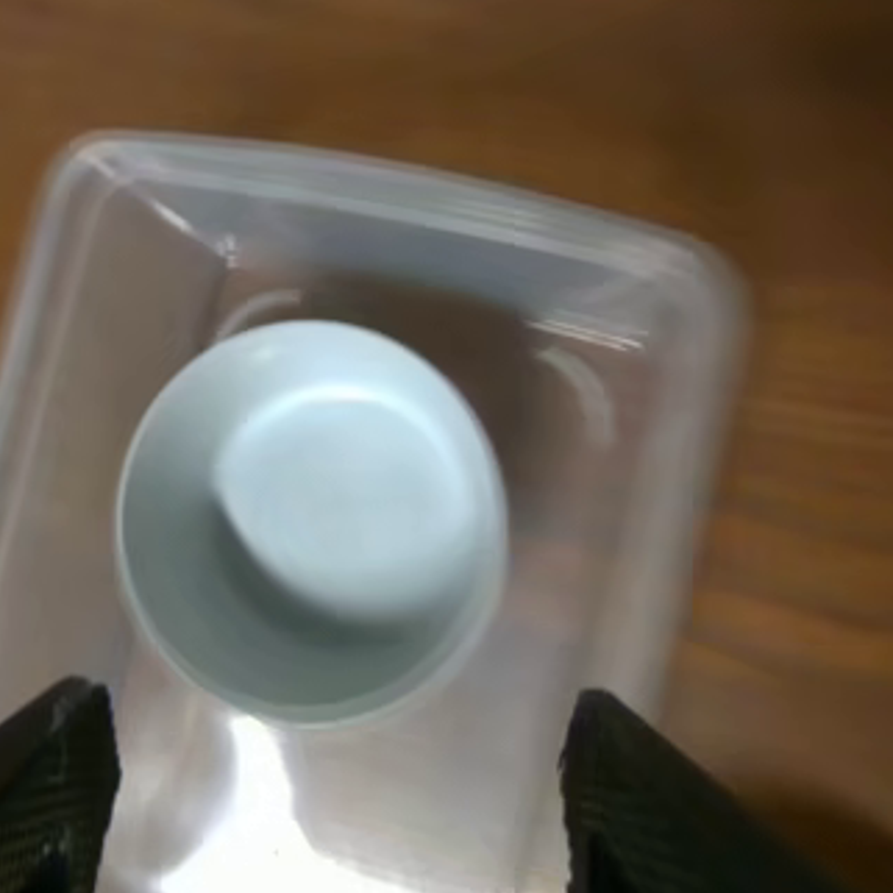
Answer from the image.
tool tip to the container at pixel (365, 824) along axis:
167 mm
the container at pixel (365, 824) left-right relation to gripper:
Right
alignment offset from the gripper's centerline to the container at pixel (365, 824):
Right by 13 mm / down by 197 mm
